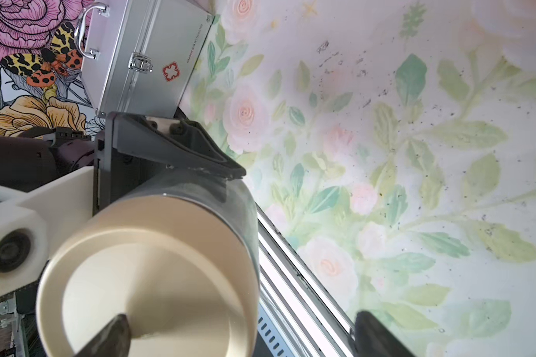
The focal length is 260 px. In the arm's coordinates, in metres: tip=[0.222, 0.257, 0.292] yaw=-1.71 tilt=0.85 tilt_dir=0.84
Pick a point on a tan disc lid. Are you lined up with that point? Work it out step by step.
Tan disc lid: at (156, 262)
Going straight down, the gripper lands at: (243, 323)
Error right in the picture ≈ -0.014 m
Error up in the picture ≈ 0.024 m
Picture right, in the arm's axes = (cos(yaw), sin(yaw)) = (cos(-1.71), sin(-1.71)) = (-0.139, -0.990)
Picture up, in the arm's axes = (-sin(yaw), cos(yaw)) = (0.990, -0.139)
Move = error right * picture right + error up * picture up = -0.014 * (-0.139, -0.990) + 0.024 * (0.990, -0.139) = (0.026, 0.011) m
New position = tip + move = (0.222, 0.257) + (0.026, 0.011) = (0.248, 0.268) m
Length of the move = sqrt(0.026^2 + 0.011^2) = 0.028 m
Lined up (within 0.02 m)? 0.028 >= 0.02, so no
